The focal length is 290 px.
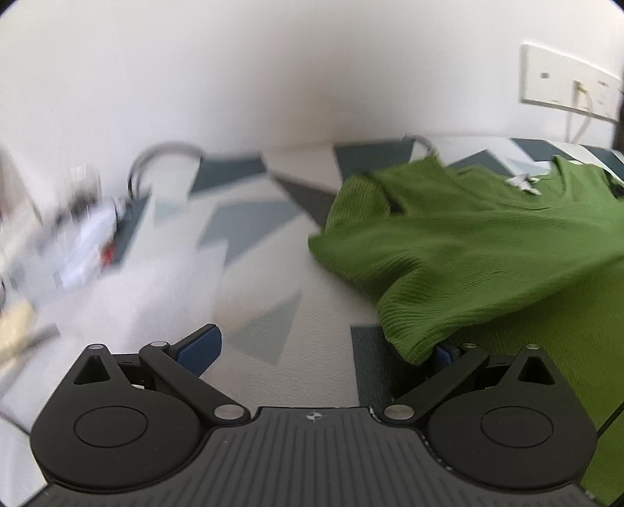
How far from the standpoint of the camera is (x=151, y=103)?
31.2cm

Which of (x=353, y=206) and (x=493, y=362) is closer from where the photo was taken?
(x=493, y=362)

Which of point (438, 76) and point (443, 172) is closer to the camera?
point (443, 172)

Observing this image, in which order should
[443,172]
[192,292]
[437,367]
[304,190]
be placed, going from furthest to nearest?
[304,190], [443,172], [192,292], [437,367]

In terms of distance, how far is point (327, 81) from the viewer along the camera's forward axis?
311 millimetres

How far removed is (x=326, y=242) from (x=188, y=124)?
0.918 ft

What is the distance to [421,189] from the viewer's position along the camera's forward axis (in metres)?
0.227

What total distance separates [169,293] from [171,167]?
0.756ft

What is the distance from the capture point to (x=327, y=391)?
0.482 feet

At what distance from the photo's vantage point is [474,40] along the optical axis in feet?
0.827

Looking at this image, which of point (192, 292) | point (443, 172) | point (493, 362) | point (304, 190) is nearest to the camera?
point (493, 362)

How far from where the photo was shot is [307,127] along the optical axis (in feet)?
1.156

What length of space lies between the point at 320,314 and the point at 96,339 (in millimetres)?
195

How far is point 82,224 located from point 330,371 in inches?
17.22

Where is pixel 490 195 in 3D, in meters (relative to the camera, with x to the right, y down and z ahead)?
(0.160, -0.057, 0.221)

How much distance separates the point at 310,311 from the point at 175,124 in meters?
0.325

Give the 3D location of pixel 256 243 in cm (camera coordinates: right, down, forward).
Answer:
(-4.7, -1.3, 24.1)

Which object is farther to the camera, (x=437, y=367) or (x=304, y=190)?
(x=304, y=190)

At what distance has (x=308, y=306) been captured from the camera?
0.189 m

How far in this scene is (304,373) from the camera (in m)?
0.156

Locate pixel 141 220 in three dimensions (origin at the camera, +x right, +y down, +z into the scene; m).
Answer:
(-0.209, -0.048, 0.313)

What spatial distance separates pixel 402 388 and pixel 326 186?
8.15 inches

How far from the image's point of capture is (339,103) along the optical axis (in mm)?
330
